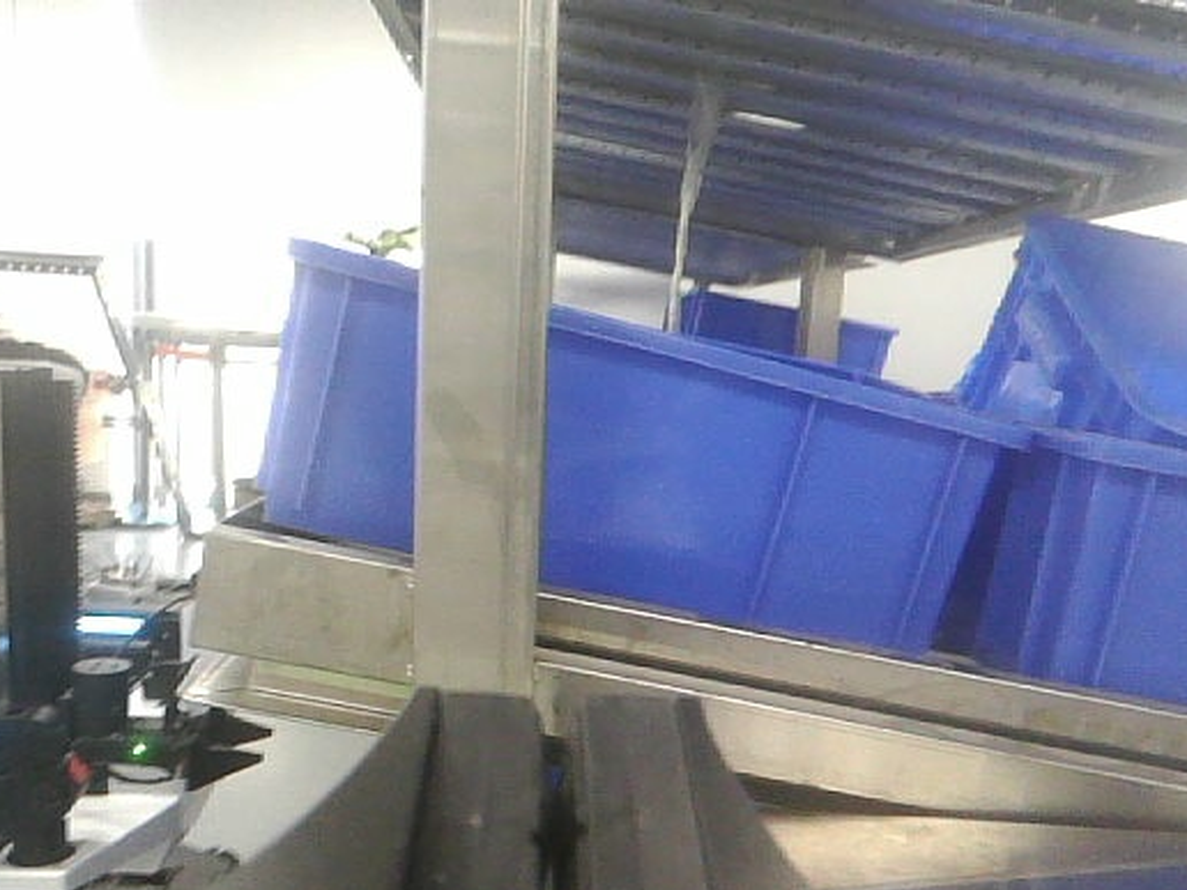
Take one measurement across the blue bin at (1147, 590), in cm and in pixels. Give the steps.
Real span ≈ 14.4 cm
Endpoints: (1128, 693), (1174, 449)
Span in the image = √((1174 - 1128)² + (693 - 449)²) = 248 px
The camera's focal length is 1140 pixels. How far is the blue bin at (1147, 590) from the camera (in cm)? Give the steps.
Distance = focal length · real span / span in the image = 1140 · 14.4 / 248 = 66.2 cm
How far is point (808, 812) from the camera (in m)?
0.595
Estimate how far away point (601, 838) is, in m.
0.089
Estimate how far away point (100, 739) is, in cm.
120.6
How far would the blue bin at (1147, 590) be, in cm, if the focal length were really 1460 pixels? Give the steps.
Distance = focal length · real span / span in the image = 1460 · 14.4 / 248 = 84.8 cm
